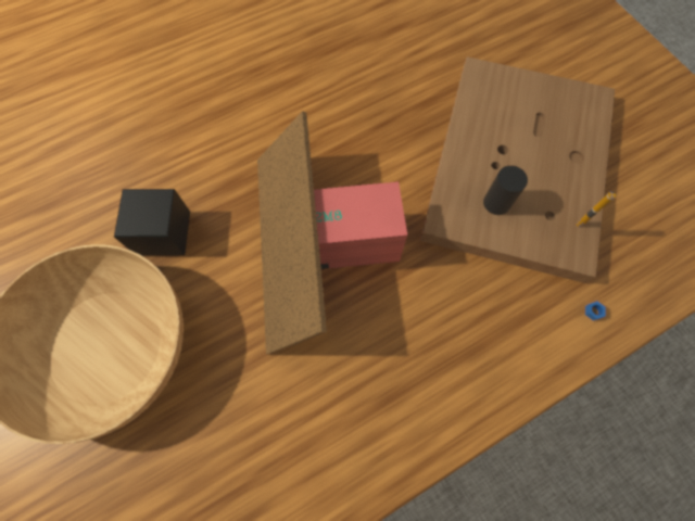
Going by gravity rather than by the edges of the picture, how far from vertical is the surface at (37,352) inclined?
About 61°
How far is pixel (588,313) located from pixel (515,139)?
About 16.1 cm
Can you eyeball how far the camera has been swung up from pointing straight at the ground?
About 21°
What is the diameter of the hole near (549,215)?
About 0.8 cm
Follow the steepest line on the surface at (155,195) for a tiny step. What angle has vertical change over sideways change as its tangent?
About 0°
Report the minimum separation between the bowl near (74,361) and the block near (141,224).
About 0.8 cm
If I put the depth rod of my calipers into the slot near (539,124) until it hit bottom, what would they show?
About 0.4 cm
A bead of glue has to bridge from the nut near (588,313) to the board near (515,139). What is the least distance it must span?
About 1.7 cm
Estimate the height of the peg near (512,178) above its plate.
About 4.0 cm
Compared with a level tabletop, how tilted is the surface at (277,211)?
About 53°
